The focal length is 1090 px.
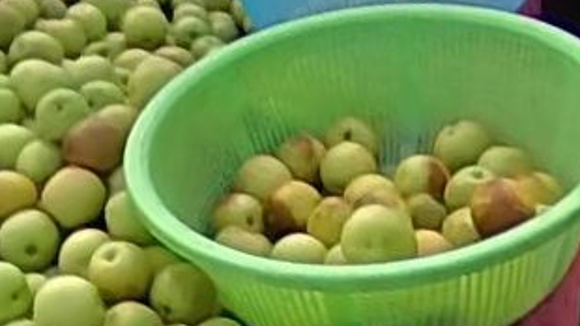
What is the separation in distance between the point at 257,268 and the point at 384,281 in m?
0.060

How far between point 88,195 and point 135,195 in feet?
0.189

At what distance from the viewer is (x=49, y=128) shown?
2.193 ft

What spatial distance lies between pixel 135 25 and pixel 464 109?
31.2cm

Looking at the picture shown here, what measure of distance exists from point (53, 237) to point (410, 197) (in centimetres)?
20.5

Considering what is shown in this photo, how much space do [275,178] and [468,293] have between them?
211mm

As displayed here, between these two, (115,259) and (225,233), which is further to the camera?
(225,233)

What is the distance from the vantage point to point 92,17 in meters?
0.911

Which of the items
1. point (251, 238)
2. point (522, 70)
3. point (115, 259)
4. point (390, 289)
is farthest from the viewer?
point (522, 70)

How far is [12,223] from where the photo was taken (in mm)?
608

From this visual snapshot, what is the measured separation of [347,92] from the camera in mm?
770

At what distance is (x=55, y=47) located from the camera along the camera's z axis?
2.648 feet

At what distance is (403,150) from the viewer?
0.757m

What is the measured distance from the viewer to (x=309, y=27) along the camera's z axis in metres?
0.722

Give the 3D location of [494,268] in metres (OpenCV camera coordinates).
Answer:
(0.094, 0.048, 0.498)

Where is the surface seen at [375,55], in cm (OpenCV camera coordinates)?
(5.9, -7.4, 74.7)

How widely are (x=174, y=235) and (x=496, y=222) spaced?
0.567 ft

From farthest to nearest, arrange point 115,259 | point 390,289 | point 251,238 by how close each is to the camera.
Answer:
point 251,238
point 115,259
point 390,289

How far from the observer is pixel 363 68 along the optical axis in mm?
754

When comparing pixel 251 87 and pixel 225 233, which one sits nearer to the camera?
pixel 225 233

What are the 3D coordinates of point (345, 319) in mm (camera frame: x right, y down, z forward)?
(27, 76, 529)

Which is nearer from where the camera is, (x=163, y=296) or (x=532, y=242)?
(x=532, y=242)

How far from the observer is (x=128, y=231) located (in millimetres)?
587
